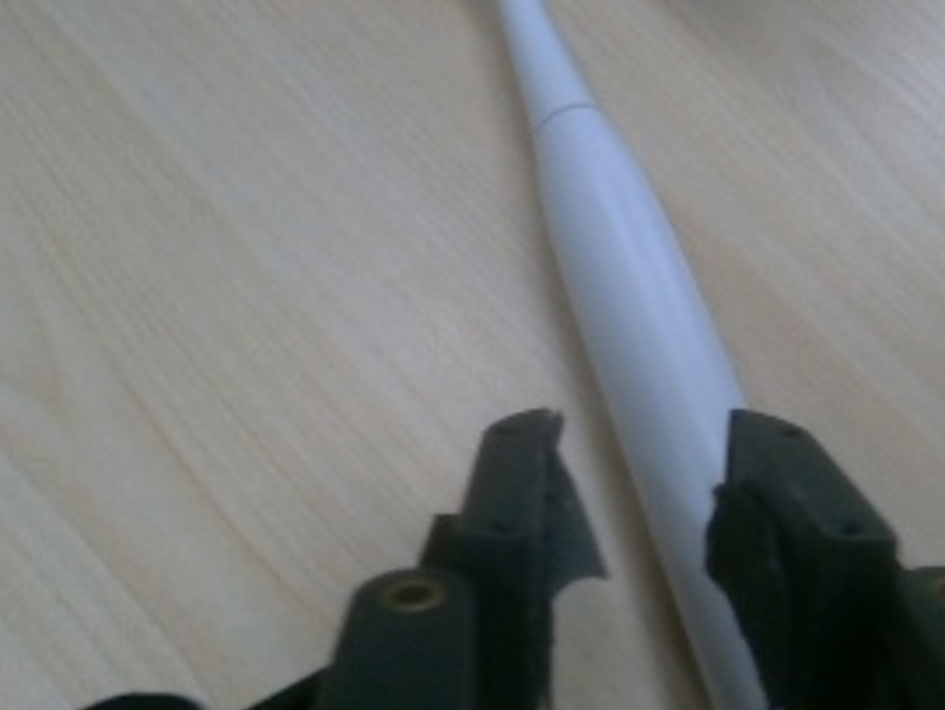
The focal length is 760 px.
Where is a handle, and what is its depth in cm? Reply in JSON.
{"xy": [635, 295], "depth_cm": 14.2}
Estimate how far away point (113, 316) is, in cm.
15.3
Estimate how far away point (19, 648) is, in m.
0.13
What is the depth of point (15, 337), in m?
0.15
